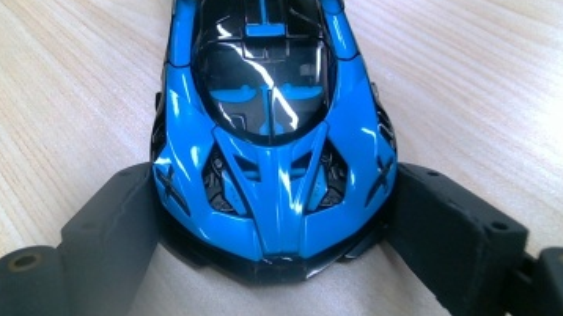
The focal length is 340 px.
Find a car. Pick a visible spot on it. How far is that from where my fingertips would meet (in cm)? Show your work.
Where the fingertips would meet: pixel (270, 184), depth ≈ 11.2 cm
Car: pixel (274, 145), depth ≈ 8.3 cm
Ahead = object depth − fingertip depth = 8.3 − 11.2 = -2.9 cm
Right of the fingertips ≈ -0.1 cm
Down from the fingertips ≈ -1.1 cm
Distance = √(ahead² + right² + down²) = √((-2.9)² + (-0.1)² + (-1.1)²) = 3.1 cm
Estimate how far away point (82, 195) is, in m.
0.110
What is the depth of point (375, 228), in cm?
8.7
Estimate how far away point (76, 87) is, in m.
0.134
